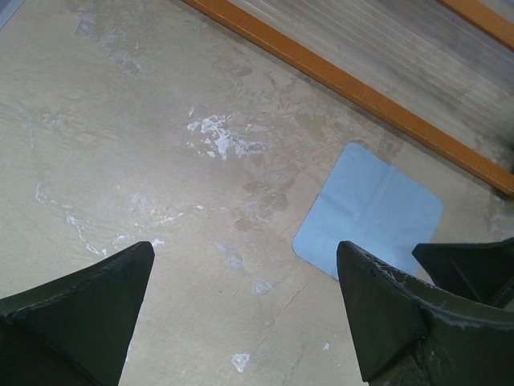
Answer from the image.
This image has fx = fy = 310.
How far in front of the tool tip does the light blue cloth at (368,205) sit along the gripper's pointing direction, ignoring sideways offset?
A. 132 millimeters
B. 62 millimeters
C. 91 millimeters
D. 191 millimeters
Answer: A
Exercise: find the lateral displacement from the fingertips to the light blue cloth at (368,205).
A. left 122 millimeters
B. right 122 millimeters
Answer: B
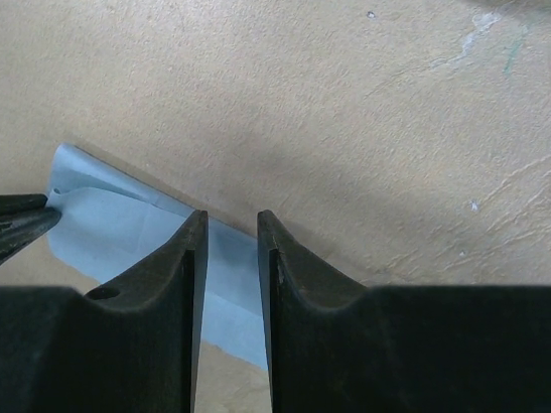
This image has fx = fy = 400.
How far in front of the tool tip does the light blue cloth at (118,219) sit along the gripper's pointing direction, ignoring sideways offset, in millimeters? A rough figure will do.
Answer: 15 millimeters
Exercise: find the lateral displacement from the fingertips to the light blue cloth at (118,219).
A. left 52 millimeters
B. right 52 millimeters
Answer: A
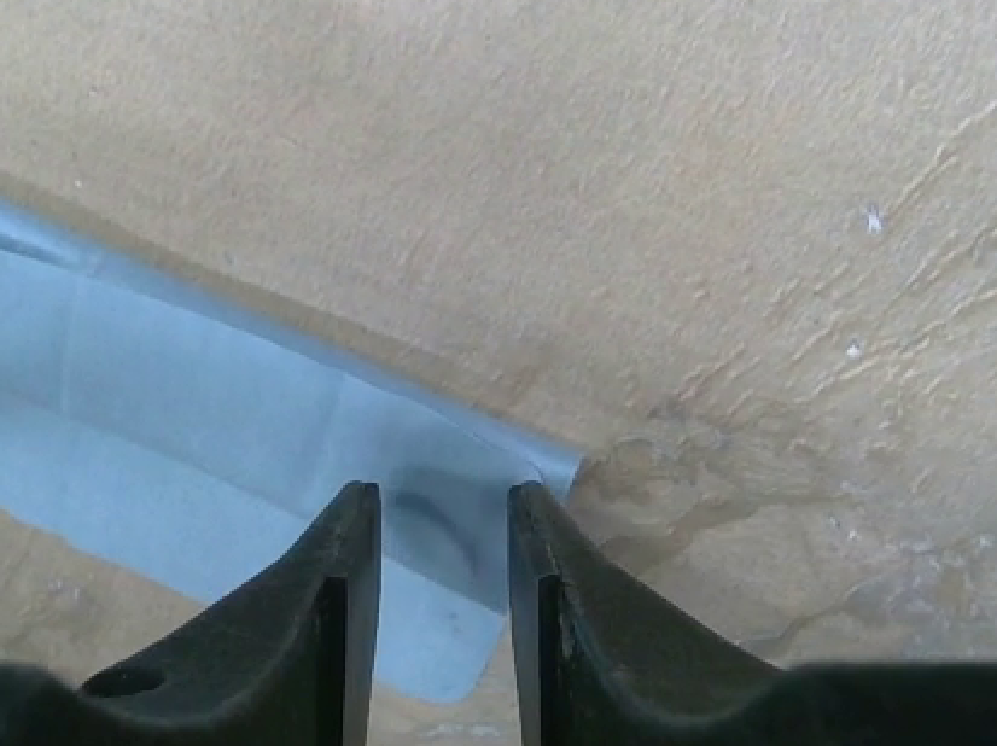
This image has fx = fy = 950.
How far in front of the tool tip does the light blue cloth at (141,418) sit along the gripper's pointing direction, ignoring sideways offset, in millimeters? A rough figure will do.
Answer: 26 millimeters
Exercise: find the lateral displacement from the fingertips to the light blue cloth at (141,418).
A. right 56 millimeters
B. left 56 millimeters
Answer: B
